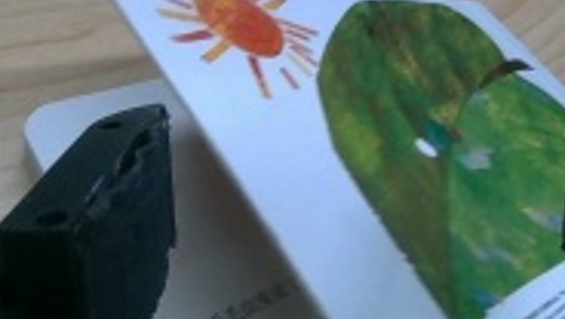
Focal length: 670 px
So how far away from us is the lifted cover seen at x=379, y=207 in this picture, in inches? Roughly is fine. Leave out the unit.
5
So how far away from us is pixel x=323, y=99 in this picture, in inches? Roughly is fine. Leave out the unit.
6
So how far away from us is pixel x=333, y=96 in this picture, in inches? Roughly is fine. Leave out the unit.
6
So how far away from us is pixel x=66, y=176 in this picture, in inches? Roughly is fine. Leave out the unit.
3
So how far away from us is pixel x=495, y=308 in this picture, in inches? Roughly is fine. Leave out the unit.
5
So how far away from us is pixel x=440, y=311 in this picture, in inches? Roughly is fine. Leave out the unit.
5
